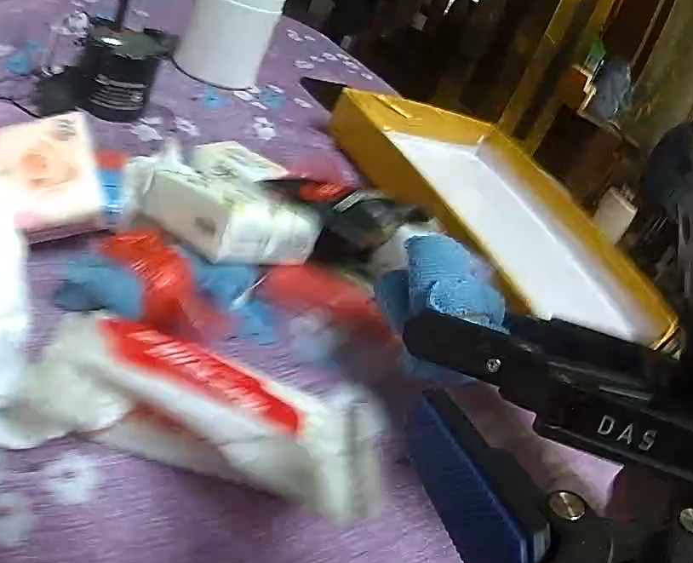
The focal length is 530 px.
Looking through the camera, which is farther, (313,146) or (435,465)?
(313,146)

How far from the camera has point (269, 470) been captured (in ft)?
0.549

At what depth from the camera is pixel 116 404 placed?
0.157 meters

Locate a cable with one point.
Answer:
(17,99)

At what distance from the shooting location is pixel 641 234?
359.8cm

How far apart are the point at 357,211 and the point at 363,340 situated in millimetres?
65

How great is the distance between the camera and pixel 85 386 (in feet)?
0.495

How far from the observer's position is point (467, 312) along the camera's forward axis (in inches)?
8.67

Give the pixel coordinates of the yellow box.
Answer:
[397, 137]

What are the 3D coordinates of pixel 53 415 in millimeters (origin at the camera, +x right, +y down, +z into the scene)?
(-91, 45, 146)

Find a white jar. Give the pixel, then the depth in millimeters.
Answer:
(231, 26), 422 millimeters

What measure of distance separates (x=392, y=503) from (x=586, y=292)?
0.347 metres

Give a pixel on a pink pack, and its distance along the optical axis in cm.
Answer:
(22, 171), 18.7 cm

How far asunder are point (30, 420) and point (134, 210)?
12.9 centimetres

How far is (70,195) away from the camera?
0.194 meters

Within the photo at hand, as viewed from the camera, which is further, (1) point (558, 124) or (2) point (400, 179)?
(1) point (558, 124)

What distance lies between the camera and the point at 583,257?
0.506 metres

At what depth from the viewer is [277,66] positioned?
1.925ft

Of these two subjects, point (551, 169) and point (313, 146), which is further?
point (551, 169)

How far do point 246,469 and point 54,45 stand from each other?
0.405 metres

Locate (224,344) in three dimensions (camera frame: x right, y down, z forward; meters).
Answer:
(-0.053, 0.028, 0.227)
